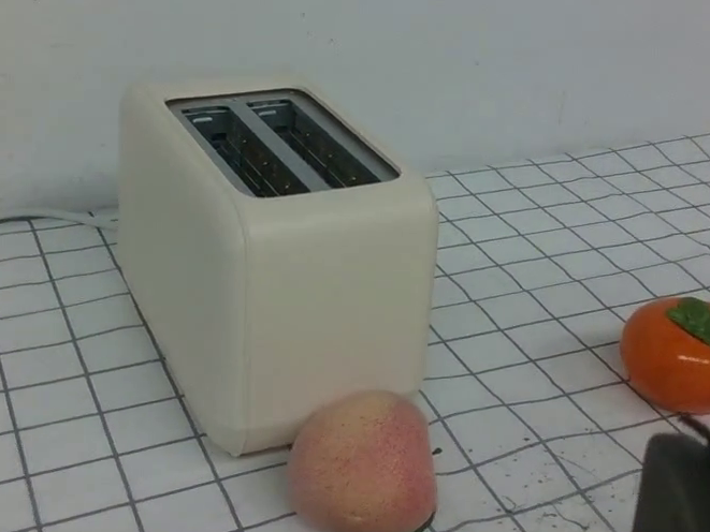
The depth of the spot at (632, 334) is 25in.
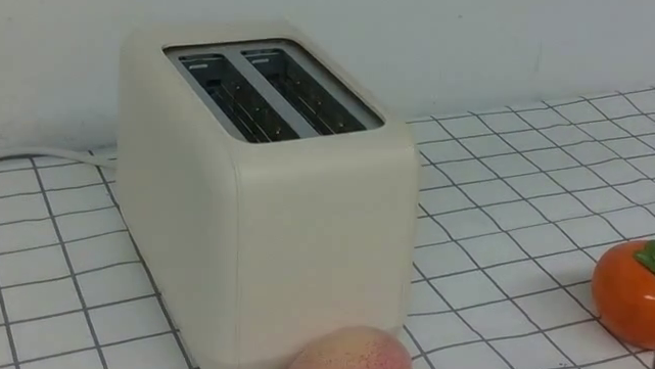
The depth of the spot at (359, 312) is 21in.
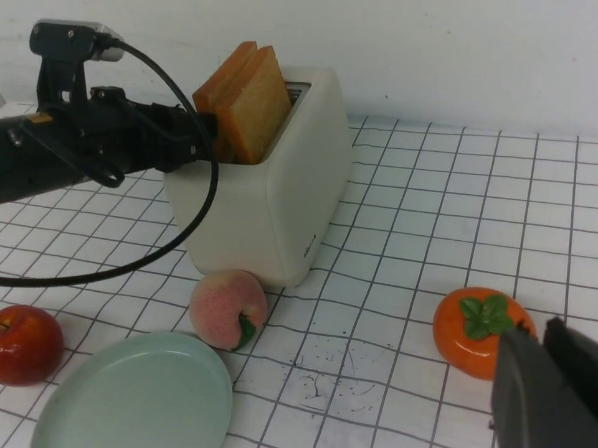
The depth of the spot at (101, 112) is 17in.
